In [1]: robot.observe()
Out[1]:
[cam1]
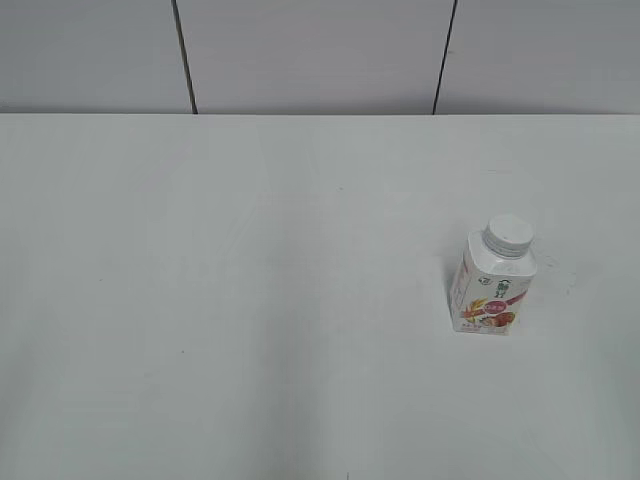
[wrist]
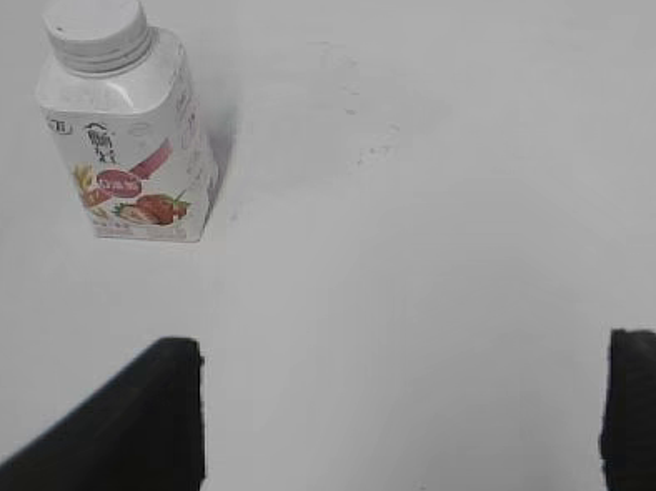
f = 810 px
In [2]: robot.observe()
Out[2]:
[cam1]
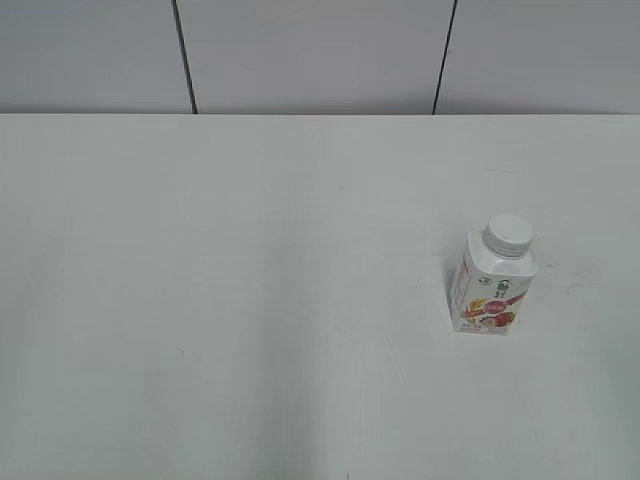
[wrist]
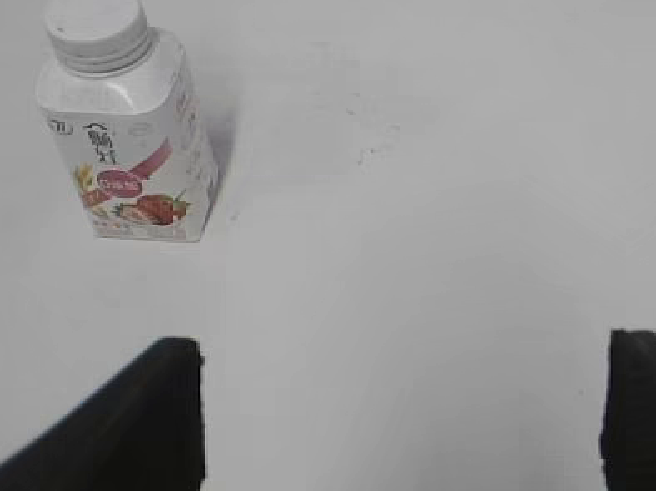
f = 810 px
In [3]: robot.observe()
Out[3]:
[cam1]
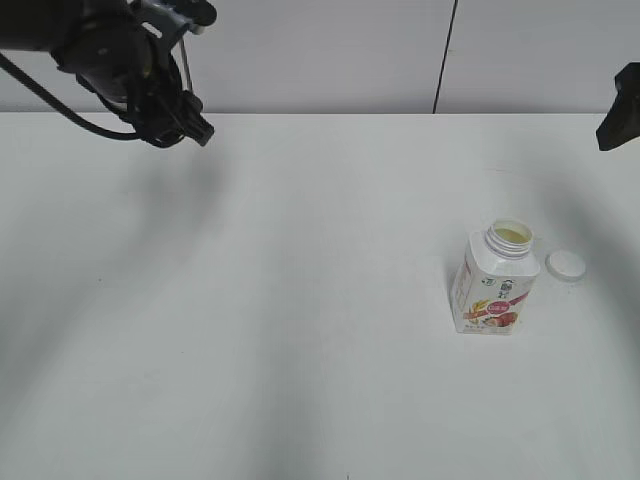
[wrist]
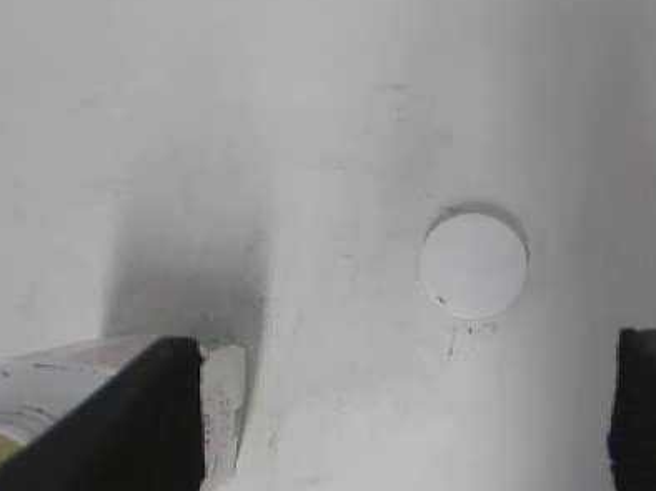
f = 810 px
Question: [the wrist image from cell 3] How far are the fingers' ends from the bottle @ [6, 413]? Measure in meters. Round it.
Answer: 0.13

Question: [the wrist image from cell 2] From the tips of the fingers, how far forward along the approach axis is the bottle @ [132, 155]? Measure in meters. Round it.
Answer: 0.25

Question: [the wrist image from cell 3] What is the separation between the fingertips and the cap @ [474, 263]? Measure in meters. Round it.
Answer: 0.18

